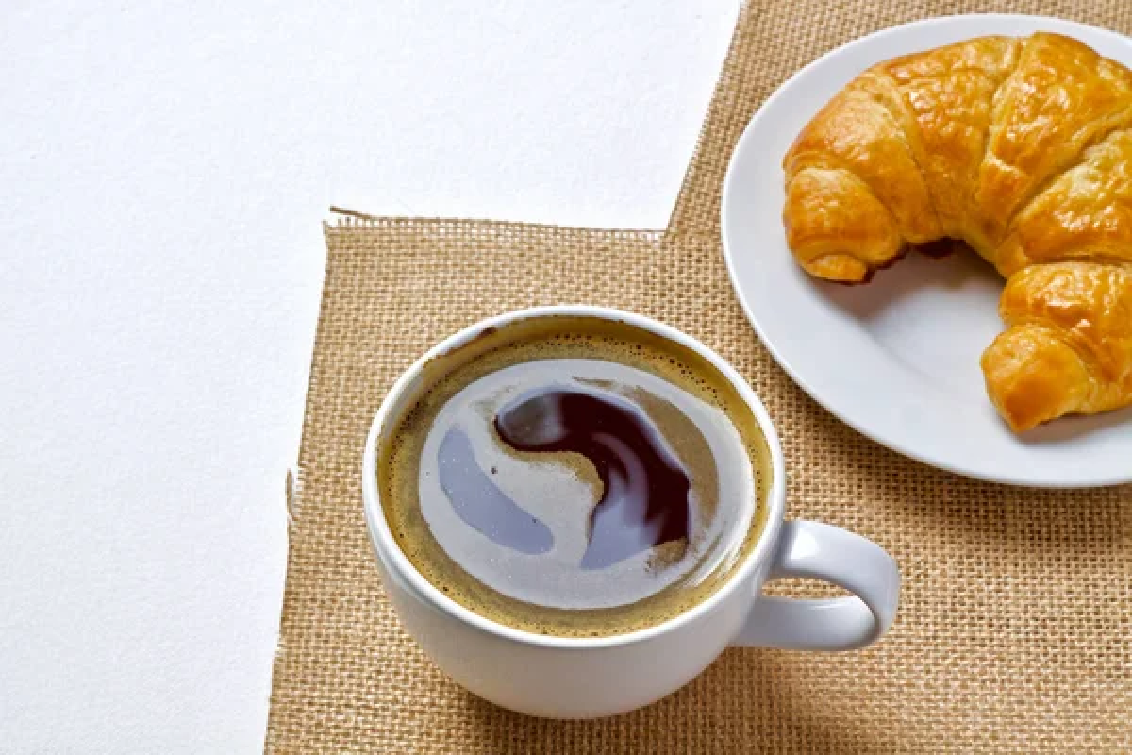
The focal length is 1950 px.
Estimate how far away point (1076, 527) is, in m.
0.52
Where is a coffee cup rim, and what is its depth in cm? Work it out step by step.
Location: (551, 640)
Edge pixels: (363, 486), (785, 482)
Size in pixels = √((785 - 363)² + (486 - 482)²) = 422 px
Physical size ≈ 9.1 cm
Distance from the camera = focal length · physical size / size in pixels = 1950 · 9.1 / 422 = 42.0 cm
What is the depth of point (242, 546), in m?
0.54
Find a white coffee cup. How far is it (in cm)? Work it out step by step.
Location: (653, 646)
Edge pixels: (382, 574), (895, 601)
Size in pixels = √((895 - 382)² + (601 - 574)²) = 514 px
Physical size ≈ 11.2 cm
Distance from the camera = focal length · physical size / size in pixels = 1950 · 11.2 / 514 = 42.5 cm
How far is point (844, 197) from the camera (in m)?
0.57
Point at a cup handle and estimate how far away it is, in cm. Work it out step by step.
Location: (829, 612)
Edge pixels: (734, 640), (891, 559)
Size in pixels = √((891 - 734)² + (640 - 559)²) = 177 px
Physical size ≈ 3.9 cm
Distance from the camera = focal length · physical size / size in pixels = 1950 · 3.9 / 177 = 43.0 cm
